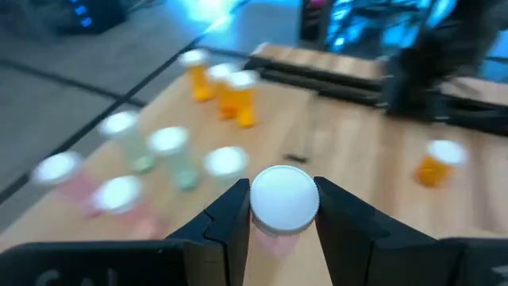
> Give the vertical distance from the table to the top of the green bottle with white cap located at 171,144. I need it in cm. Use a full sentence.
The top of the green bottle with white cap located at 171,144 is 20.8cm above the table.
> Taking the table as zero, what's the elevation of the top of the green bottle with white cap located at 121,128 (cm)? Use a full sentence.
The top of the green bottle with white cap located at 121,128 is 20.9cm above the table.
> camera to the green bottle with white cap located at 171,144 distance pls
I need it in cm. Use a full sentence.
The green bottle with white cap located at 171,144 is at a depth of 20.3cm.
